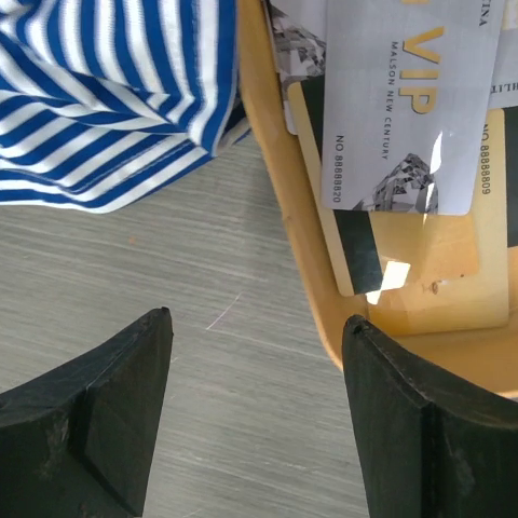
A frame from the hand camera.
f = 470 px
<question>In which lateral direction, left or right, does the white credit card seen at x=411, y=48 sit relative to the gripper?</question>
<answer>Right.</answer>
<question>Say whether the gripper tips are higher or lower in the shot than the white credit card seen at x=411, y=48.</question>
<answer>Lower.</answer>
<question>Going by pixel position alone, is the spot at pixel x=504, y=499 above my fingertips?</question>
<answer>No.</answer>
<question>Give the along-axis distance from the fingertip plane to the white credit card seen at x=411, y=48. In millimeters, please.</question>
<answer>Approx. 71 mm.</answer>
